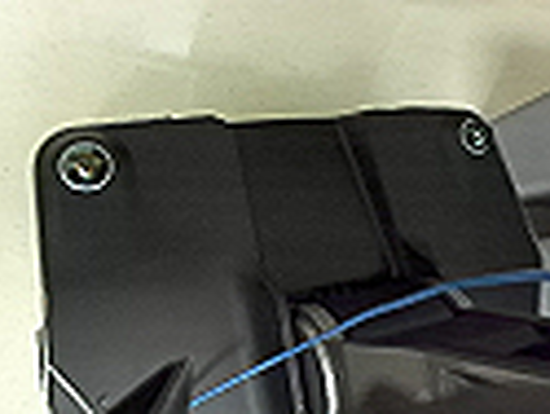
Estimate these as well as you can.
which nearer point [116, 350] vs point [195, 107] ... point [116, 350]
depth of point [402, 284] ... 43.9 cm
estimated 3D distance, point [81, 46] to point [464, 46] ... 92.6 cm
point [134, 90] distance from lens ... 73.0 cm
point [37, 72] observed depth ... 67.5 cm
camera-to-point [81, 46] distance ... 71.0 cm
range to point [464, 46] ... 107.2 cm
